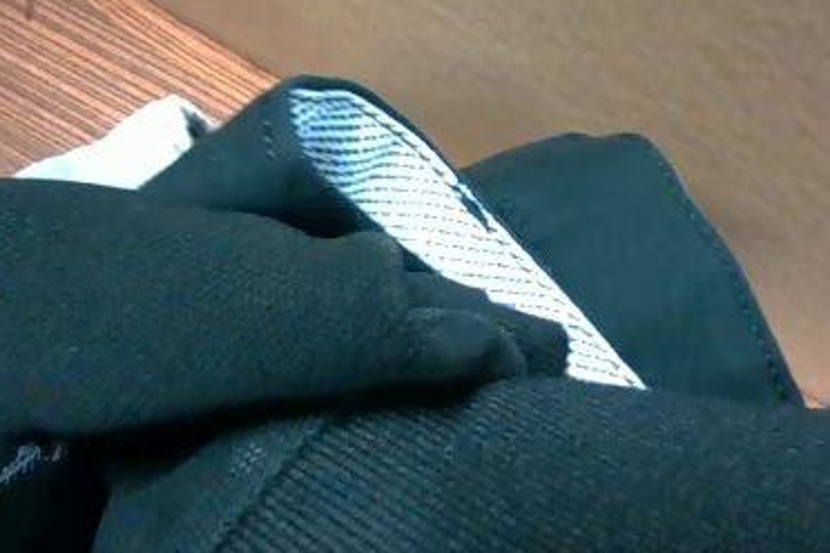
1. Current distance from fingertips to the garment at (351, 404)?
About 3.2cm.
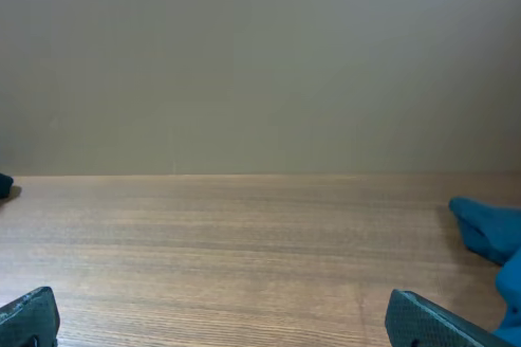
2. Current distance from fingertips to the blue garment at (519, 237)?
About 37.6cm.
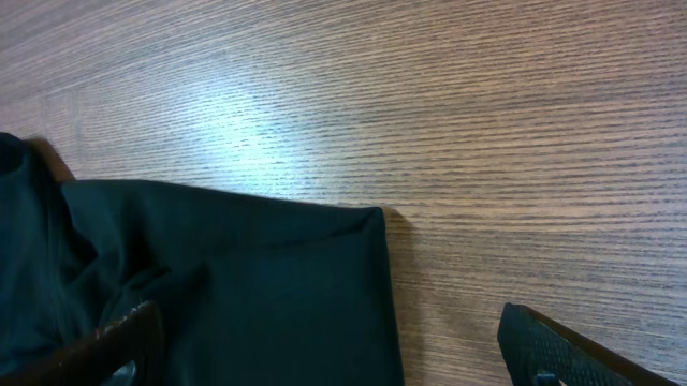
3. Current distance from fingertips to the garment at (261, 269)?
About 10.1cm.
